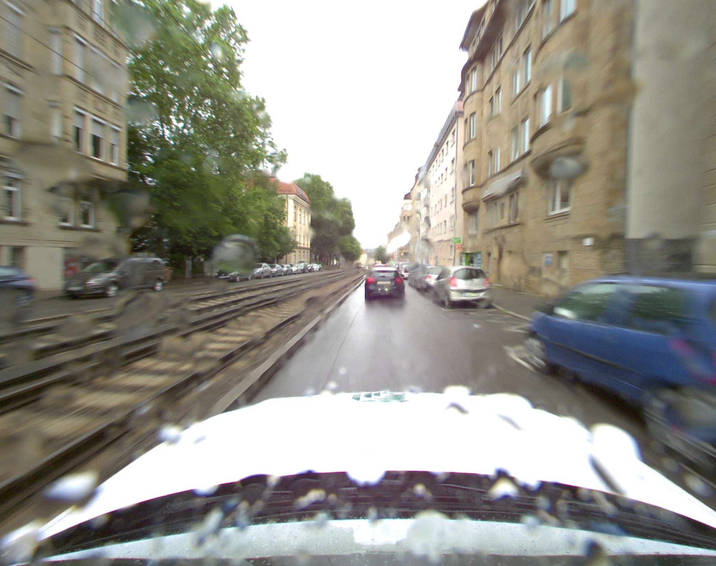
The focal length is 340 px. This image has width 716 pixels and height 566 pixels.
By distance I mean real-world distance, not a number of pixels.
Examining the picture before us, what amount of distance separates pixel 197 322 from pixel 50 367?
370 centimetres

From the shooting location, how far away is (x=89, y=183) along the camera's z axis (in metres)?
19.4

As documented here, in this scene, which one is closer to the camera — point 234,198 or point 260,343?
point 260,343

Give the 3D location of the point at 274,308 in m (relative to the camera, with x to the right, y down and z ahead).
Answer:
(-2.85, 0.83, 12.09)

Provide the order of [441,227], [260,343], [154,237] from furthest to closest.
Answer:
[441,227] → [154,237] → [260,343]

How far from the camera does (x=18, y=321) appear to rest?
28.9 ft

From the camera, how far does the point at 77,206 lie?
745 inches

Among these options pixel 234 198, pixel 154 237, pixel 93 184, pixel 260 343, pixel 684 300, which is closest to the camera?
pixel 684 300

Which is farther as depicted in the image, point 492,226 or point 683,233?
point 492,226

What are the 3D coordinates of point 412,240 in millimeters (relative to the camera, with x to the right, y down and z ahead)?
(12154, -9297, 73653)

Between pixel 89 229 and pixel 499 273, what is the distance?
23446mm

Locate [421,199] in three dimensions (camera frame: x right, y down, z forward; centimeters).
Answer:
(1107, -1431, 5790)

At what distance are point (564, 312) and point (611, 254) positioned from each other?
7279mm

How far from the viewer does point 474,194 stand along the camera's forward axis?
23047 millimetres

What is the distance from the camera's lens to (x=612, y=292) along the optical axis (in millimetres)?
3405

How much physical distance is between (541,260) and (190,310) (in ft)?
44.1

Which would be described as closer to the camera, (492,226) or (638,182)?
(638,182)

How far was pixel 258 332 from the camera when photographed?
8.25 meters

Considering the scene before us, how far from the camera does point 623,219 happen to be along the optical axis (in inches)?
383

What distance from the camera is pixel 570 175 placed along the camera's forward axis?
11.6 metres

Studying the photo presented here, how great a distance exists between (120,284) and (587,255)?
18702mm

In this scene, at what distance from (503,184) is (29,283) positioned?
67.5 ft

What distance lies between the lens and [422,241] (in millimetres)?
55346
